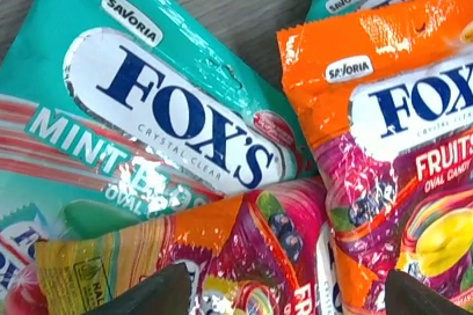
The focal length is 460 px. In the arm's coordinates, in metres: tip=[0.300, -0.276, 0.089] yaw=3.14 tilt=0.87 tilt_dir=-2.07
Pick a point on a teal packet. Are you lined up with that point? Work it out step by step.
Teal packet: at (117, 118)
Spot straight below the gripper: (241, 255)
Error right in the picture ≈ -0.042 m
Error up in the picture ≈ 0.052 m
Picture right, in the arm's axes = (cos(yaw), sin(yaw)) = (cos(3.14), sin(3.14)) = (-1.000, 0.002)
Picture up, in the arm's axes = (-sin(yaw), cos(yaw)) = (-0.002, -1.000)
Move = error right · picture right + error up · picture up = -0.042 · (-1.000, 0.002) + 0.052 · (-0.002, -1.000) = (0.042, -0.052) m
New position = tip + move = (0.300, -0.276) + (0.042, -0.052) = (0.342, -0.328) m
Distance to move = √(0.042² + (-0.052)²) = 0.067 m
Lined up (within 0.02 m)? 0.067 ≥ 0.02, so no
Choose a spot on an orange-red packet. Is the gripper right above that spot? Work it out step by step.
Orange-red packet: at (408, 94)
Spot straight below the gripper: (241, 255)
Error right in the picture ≈ 0.072 m
Error up in the picture ≈ 0.066 m
Picture right, in the arm's axes = (cos(yaw), sin(yaw)) = (cos(3.14), sin(3.14)) = (-1.000, 0.002)
Picture up, in the arm's axes = (-sin(yaw), cos(yaw)) = (-0.002, -1.000)
Move = error right · picture right + error up · picture up = 0.072 · (-1.000, 0.002) + 0.066 · (-0.002, -1.000) = (-0.072, -0.066) m
New position = tip + move = (0.300, -0.276) + (-0.072, -0.066) = (0.228, -0.342) m
Distance to move = √((-0.072)² + (-0.066)²) = 0.098 m
Lined up (within 0.02 m)? 0.098 ≥ 0.02, so no
